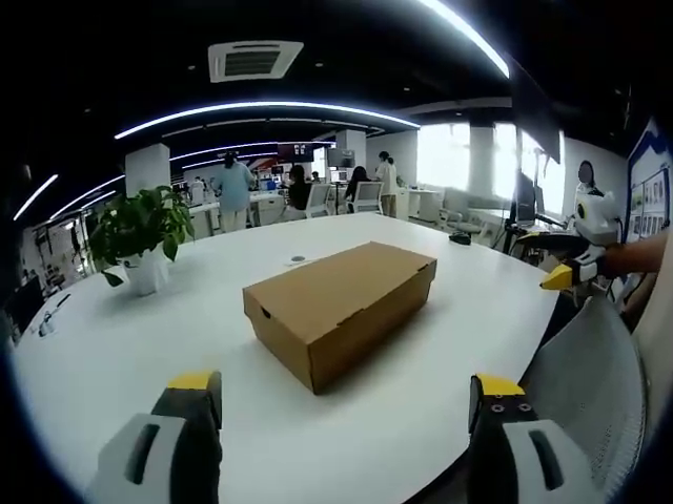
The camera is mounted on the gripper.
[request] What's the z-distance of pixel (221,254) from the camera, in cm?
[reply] 71.1cm
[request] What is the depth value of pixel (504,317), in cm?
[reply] 35.9cm
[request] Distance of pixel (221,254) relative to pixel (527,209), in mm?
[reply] 1310mm
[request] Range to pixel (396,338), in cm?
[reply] 33.1cm
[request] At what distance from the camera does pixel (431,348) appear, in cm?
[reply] 30.7cm
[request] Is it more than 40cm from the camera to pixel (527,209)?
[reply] yep
